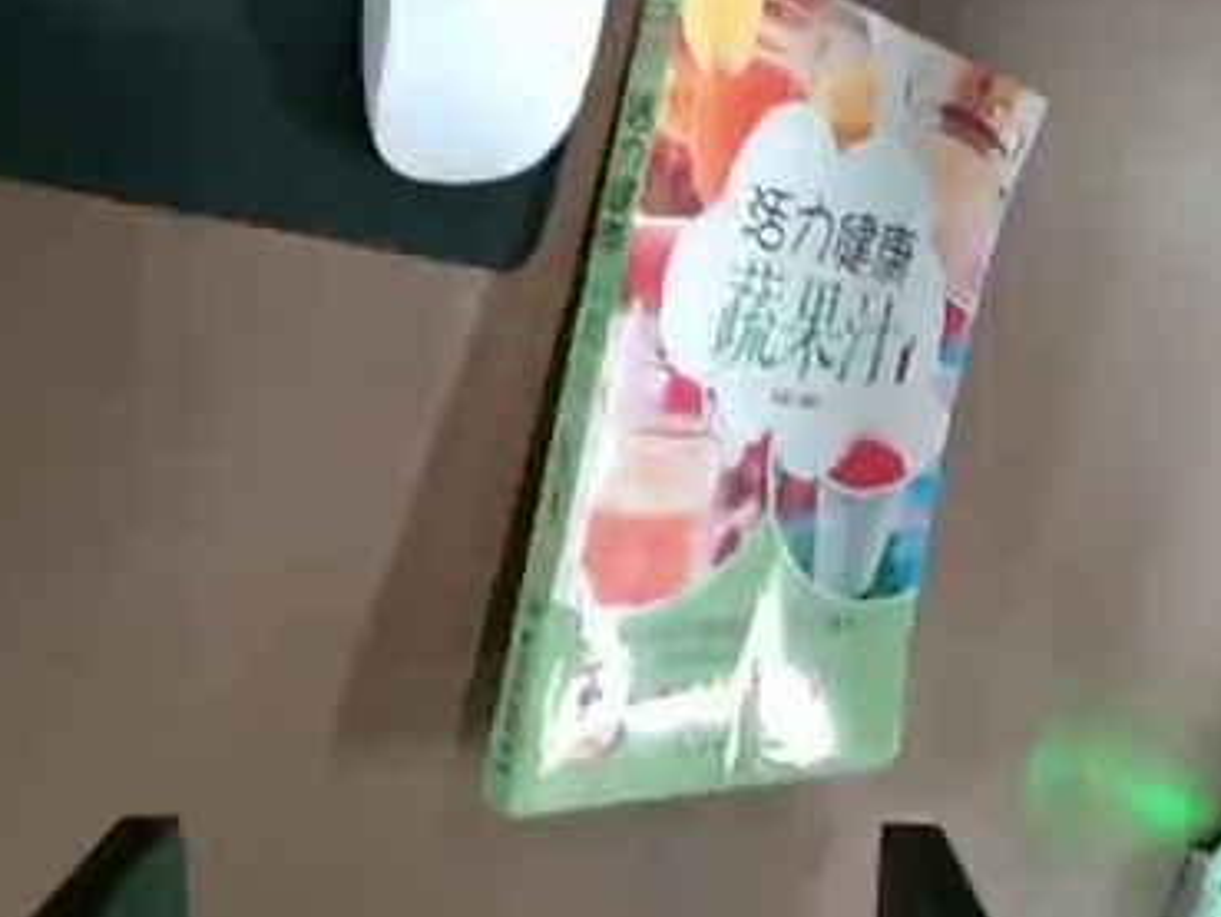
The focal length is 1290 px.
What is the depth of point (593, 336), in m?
0.347
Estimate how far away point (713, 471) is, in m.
0.384
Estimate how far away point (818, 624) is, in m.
0.433
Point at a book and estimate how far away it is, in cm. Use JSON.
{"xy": [812, 173], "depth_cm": 38.2}
